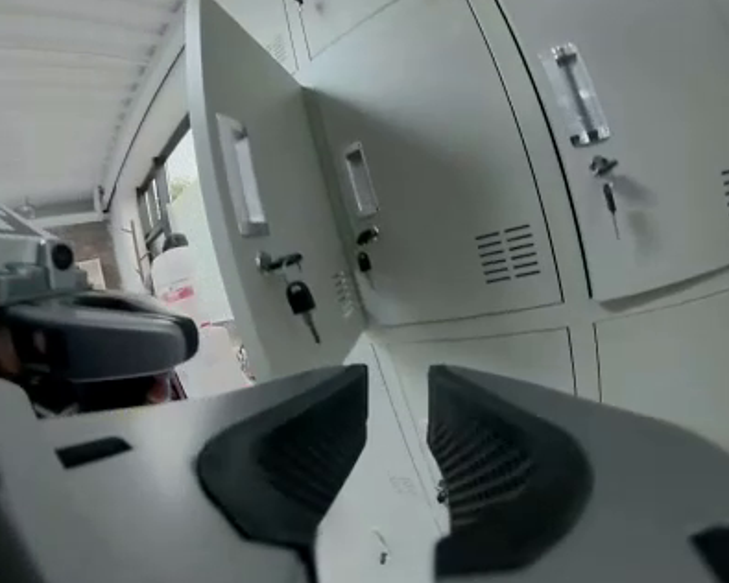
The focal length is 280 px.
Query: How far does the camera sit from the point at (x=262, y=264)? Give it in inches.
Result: About 9.1 inches.
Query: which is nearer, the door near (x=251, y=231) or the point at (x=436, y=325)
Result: Pretty sure it's the door near (x=251, y=231).
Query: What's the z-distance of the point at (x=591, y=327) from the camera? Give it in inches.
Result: I'd say 10.7 inches.
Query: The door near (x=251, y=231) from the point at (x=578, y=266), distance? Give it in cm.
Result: Estimated: 33.7 centimetres.
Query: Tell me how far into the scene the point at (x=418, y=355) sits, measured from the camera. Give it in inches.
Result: 16.7 inches, roughly.
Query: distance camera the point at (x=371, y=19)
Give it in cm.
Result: About 28.2 centimetres.
